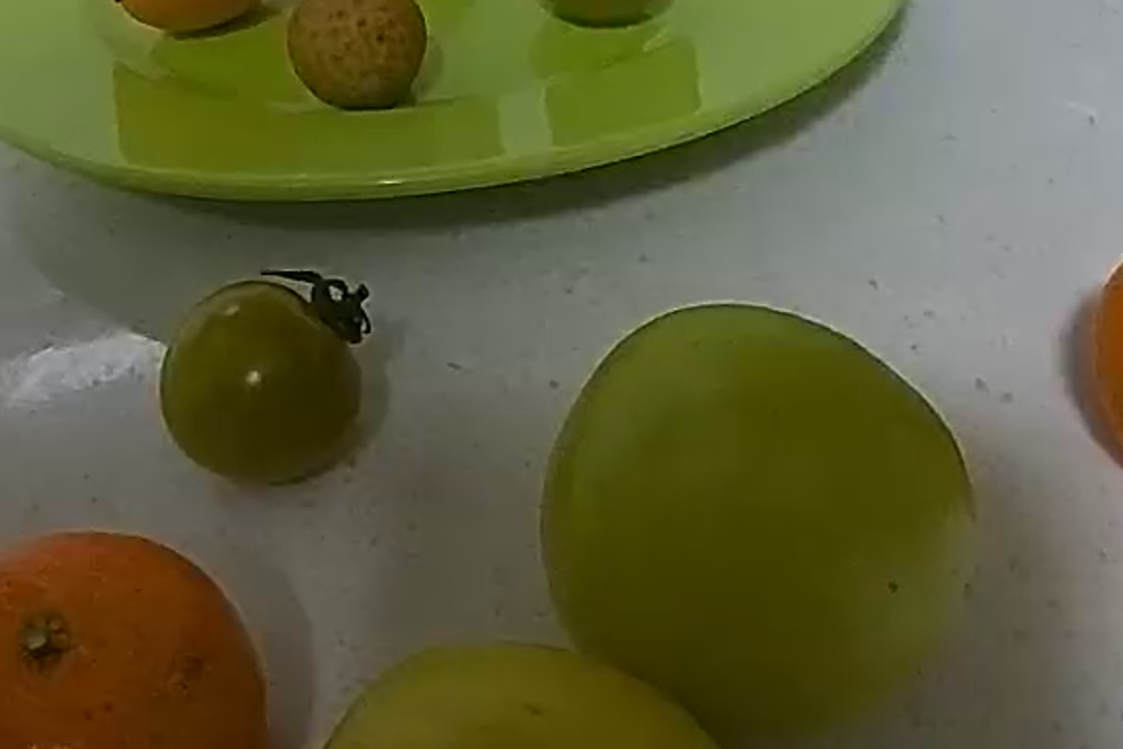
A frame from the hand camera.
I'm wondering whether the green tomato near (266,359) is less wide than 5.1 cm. yep
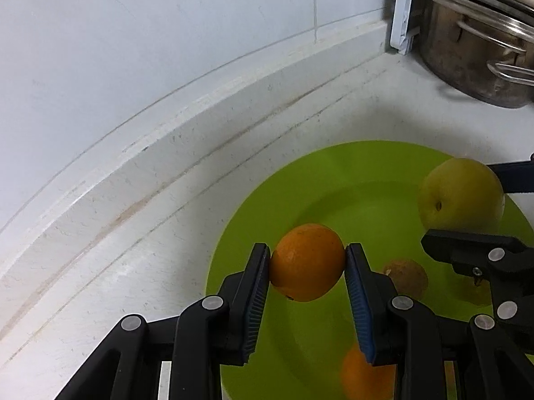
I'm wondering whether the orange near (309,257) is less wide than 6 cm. yep
